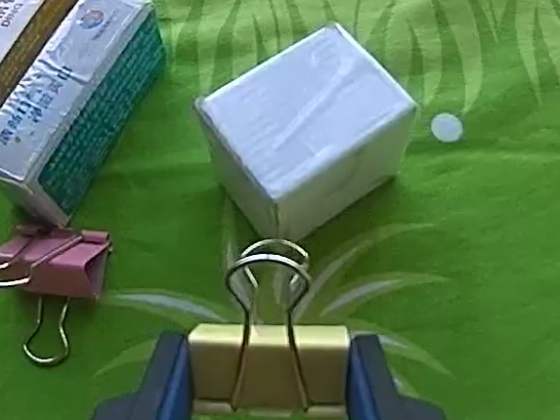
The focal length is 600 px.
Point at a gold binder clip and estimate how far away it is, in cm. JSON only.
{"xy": [248, 367], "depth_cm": 11.6}
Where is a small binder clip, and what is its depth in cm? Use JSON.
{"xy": [42, 261], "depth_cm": 15.6}
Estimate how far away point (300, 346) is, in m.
0.12
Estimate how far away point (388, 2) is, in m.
0.21
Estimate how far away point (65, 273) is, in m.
0.16
